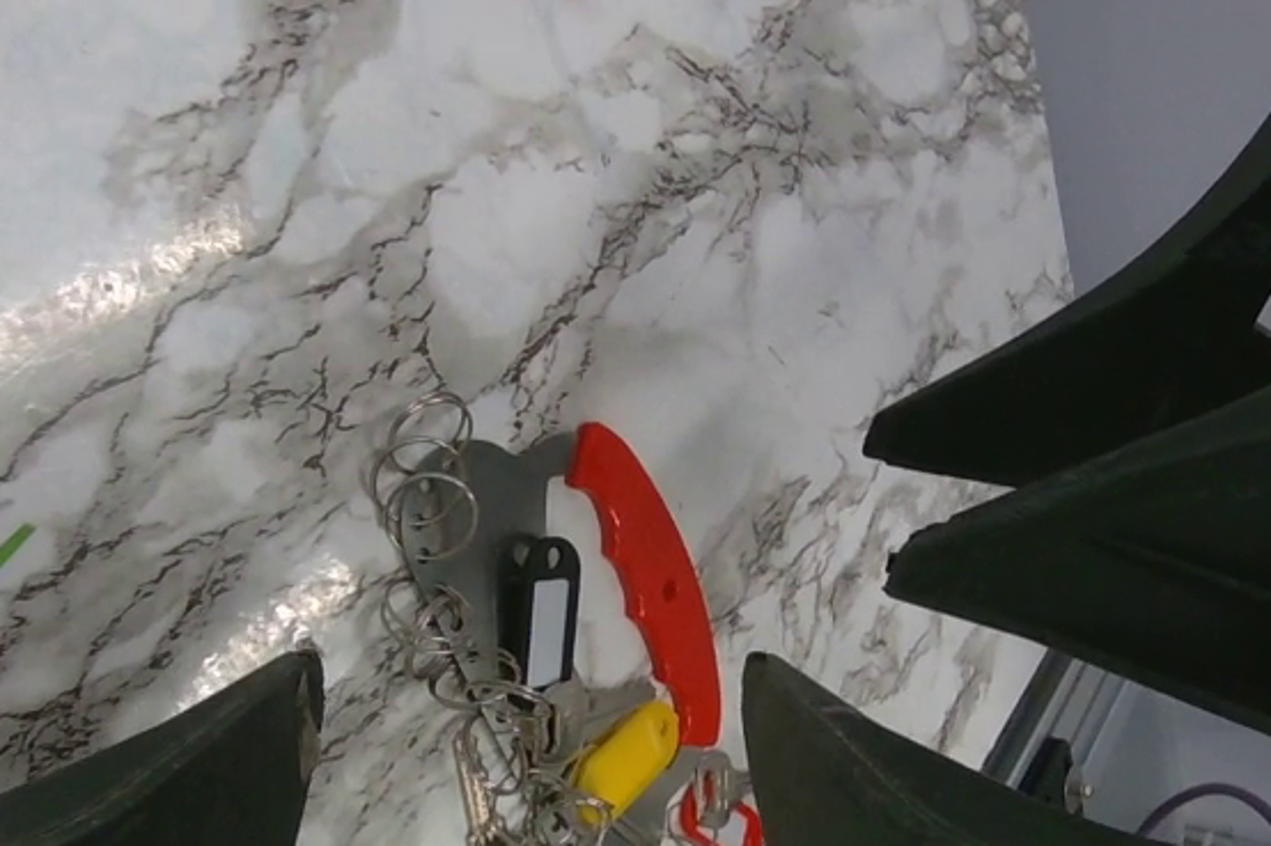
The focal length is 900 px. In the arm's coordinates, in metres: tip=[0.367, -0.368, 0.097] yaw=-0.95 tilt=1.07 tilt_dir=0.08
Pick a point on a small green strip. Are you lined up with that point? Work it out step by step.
Small green strip: pixel (12, 546)
Spot straight below the gripper: (306, 637)
Offset right in the image ≈ -0.060 m
Offset up in the image ≈ 0.022 m
Image right, in the arm's axes = (cos(yaw), sin(yaw)) = (cos(-0.95), sin(-0.95)) = (0.582, -0.813)
Image up, in the arm's axes = (-sin(yaw), cos(yaw)) = (0.813, 0.582)
Move = offset right × image right + offset up × image up = -0.060 × (0.582, -0.813) + 0.022 × (0.813, 0.582) = (-0.017, 0.062) m
Goal = tip + move = (0.367, -0.368) + (-0.017, 0.062) = (0.350, -0.306) m
Distance to move = √((-0.017)² + 0.062²) = 0.064 m
Lined up (within 0.02 m)? 0.064 ≥ 0.02, so no
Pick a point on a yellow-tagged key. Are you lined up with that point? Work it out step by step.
Yellow-tagged key: pixel (629, 760)
Spot straight below the gripper: (306, 637)
Offset right in the image ≈ 0.098 m
Offset up in the image ≈ -0.043 m
Image right, in the arm's axes = (cos(yaw), sin(yaw)) = (cos(-0.95), sin(-0.95)) = (0.582, -0.813)
Image up, in the arm's axes = (-sin(yaw), cos(yaw)) = (0.813, 0.582)
Move = offset right × image right + offset up × image up = 0.098 × (0.582, -0.813) + (-0.043) × (0.813, 0.582) = (0.022, -0.105) m
Goal = tip + move = (0.367, -0.368) + (0.022, -0.105) = (0.389, -0.473) m
Distance to move = √(0.022² + (-0.105)²) = 0.107 m
Lined up (within 0.02 m)? 0.107 ≥ 0.02, so no
